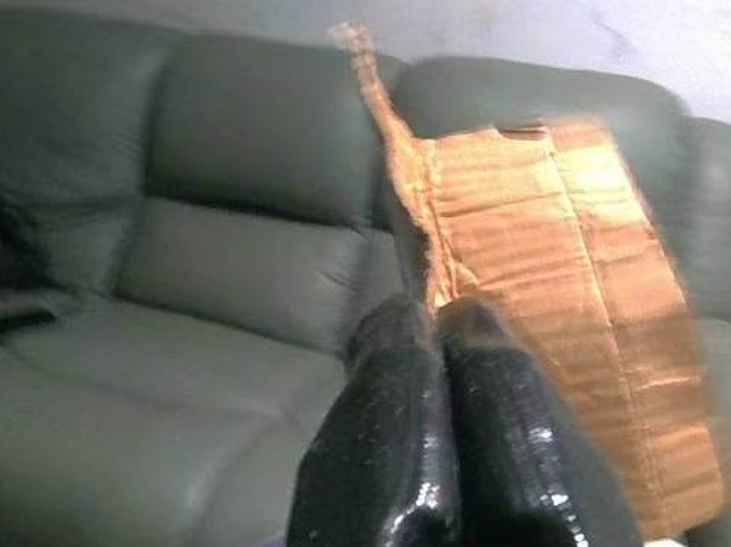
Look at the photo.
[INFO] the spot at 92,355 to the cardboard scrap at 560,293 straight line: 912 millimeters
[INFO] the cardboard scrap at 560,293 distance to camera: 143 millimeters
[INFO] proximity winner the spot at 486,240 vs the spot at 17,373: the spot at 486,240
